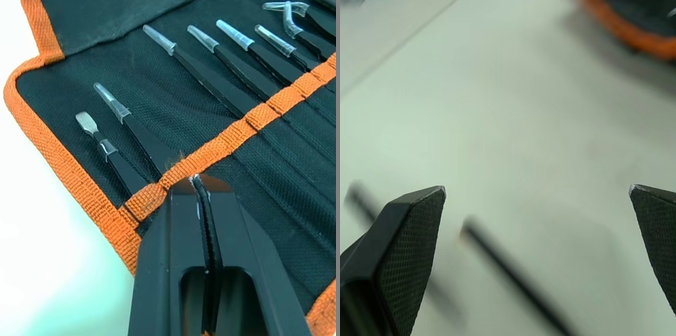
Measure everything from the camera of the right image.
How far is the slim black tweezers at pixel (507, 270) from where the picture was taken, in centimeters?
13.8 cm
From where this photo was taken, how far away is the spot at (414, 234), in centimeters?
7.3 cm
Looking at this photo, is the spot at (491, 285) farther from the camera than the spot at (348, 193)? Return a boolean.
false
